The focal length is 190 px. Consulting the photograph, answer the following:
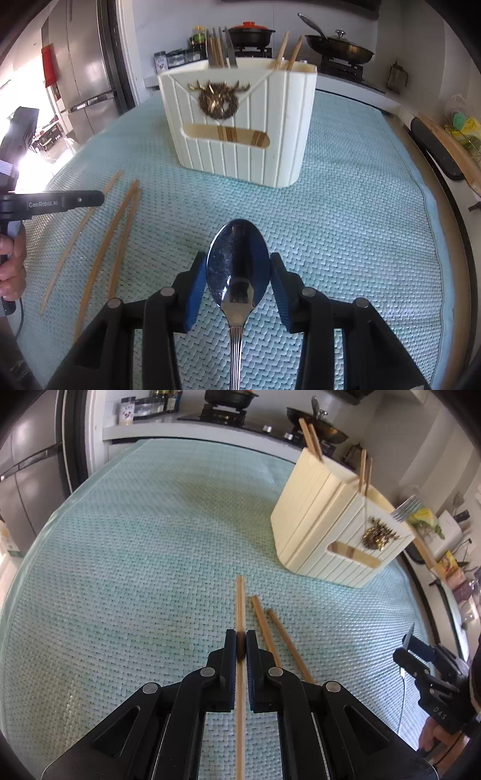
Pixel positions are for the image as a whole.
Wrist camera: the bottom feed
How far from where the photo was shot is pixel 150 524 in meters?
0.20

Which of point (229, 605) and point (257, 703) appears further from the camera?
point (229, 605)

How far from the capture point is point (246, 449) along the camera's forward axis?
0.45 meters

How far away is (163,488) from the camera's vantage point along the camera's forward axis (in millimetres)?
251

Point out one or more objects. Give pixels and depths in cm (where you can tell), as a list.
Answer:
- woven blue-green mat [135,558]: 17.3 cm
- fork [405,509]

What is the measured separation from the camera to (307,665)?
0.530 ft

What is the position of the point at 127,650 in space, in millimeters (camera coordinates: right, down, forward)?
(-91, 50, 127)

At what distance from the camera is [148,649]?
0.438 ft

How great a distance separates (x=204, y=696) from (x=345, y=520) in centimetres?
17.6

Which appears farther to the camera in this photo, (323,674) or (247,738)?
(323,674)

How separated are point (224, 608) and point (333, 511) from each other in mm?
136

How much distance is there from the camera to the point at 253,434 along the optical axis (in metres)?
0.43

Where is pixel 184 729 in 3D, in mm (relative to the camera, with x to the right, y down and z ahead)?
(-17, 46, 45)

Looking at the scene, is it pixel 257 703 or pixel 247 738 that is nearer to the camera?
pixel 257 703

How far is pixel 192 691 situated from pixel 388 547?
23.8cm

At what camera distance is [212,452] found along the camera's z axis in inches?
15.08

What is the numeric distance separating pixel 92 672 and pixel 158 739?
10.9cm

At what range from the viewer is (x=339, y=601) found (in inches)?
8.60
